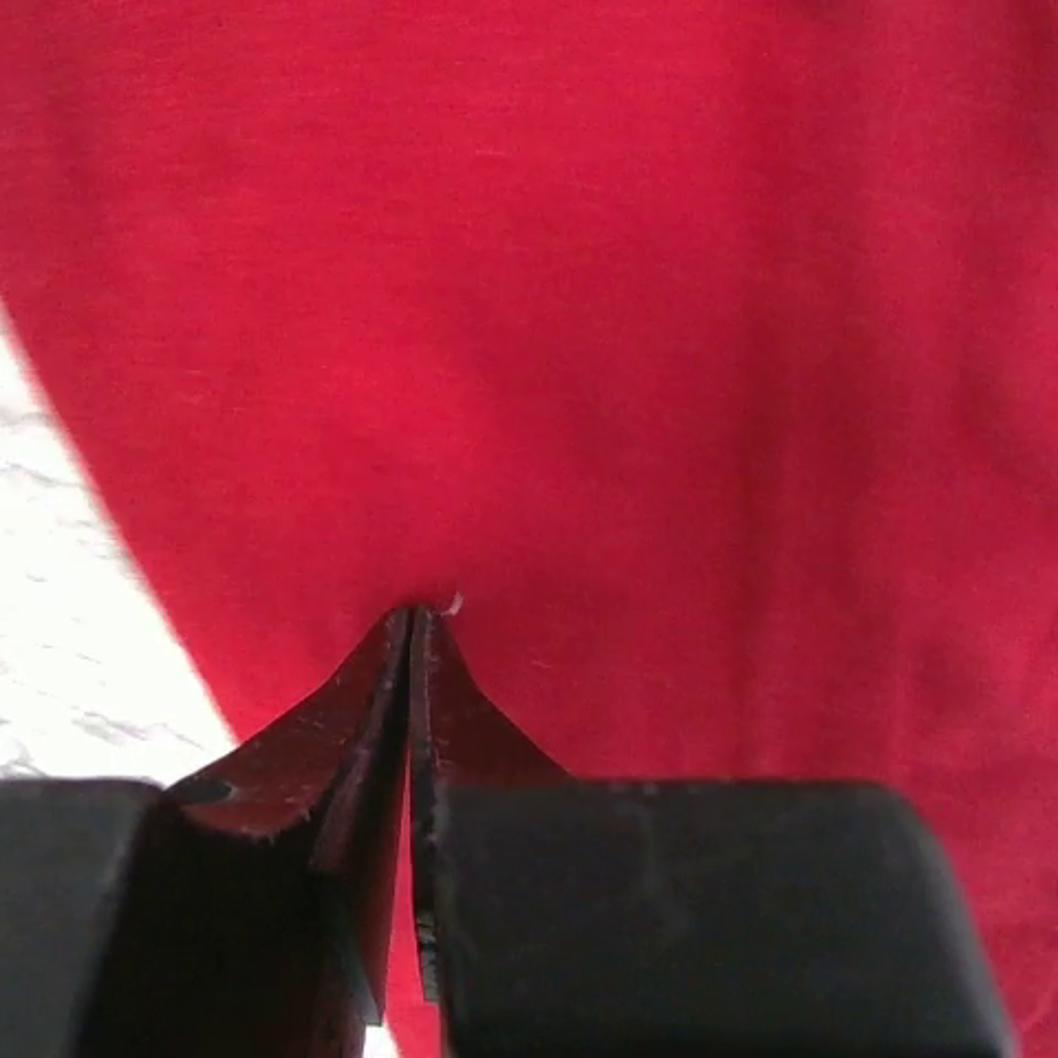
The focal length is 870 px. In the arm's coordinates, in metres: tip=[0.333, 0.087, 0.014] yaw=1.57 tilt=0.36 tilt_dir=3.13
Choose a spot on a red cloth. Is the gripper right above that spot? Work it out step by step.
Red cloth: pixel (675, 331)
Going straight down, the gripper lands at: (410, 626)
Offset right in the image ≈ 0.039 m
Offset up in the image ≈ 0.053 m
Image right, in the arm's axes = (cos(yaw), sin(yaw)) = (cos(1.57), sin(1.57)) = (0.001, 1.000)
Image up, in the arm's axes = (-sin(yaw), cos(yaw)) = (-1.000, 0.001)
Move = offset right × image right + offset up × image up = 0.039 × (0.001, 1.000) + 0.053 × (-1.000, 0.001) = (-0.053, 0.039) m
Goal = tip + move = (0.333, 0.087) + (-0.053, 0.039) = (0.280, 0.126) m
Length of the move = √((-0.053)² + 0.039²) = 0.066 m
Lined up (within 0.02 m)? 0.066 ≥ 0.02, so no
